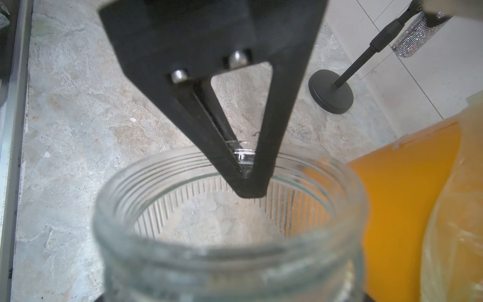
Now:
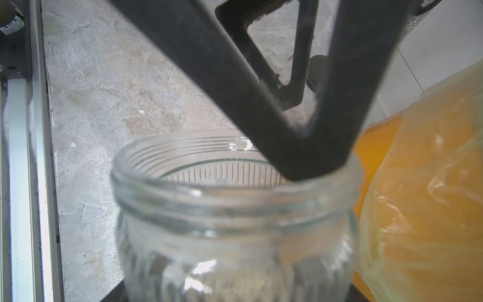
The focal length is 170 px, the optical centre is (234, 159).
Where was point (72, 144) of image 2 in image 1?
[46, 154]
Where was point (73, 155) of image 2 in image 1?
[45, 167]
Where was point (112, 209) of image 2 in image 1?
[86, 234]
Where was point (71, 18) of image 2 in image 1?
[64, 21]
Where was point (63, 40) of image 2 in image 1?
[52, 42]
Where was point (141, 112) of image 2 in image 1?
[132, 120]
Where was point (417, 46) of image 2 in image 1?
[426, 63]
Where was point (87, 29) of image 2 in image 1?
[81, 33]
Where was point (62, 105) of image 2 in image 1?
[40, 110]
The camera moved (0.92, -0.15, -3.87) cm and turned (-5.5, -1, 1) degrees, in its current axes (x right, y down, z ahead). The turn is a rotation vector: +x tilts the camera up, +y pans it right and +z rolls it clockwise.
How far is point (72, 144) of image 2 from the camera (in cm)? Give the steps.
Same point in image 1: (46, 154)
Lens distortion: small
Without the rotation = (46, 154) rotated by (5.5, 1, -1) degrees = (51, 141)
Disparity in x = 51 - 72 = -21 px
Pixels from centre = 51 - 234 = -183 px
Depth = (focal length * move right - pixels from centre * move ahead) / disparity = (170 * 0.92 - (-183) * (-3.87)) / (-21) = (156.4 - 708.21) / (-21) = -551.81 / (-21) = 26.3 cm
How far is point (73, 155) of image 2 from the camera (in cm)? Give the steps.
Same point in image 1: (45, 167)
Lens distortion: small
Without the rotation = (45, 167) rotated by (5.5, 1, -1) degrees = (52, 154)
Disparity in x = 52 - 73 = -21 px
Pixels from centre = 52 - 234 = -182 px
Depth = (focal length * move right - pixels from centre * move ahead) / disparity = (170 * 0.92 - (-182) * (-3.87)) / (-21) = (156.4 - 704.34) / (-21) = -547.94 / (-21) = 26.1 cm
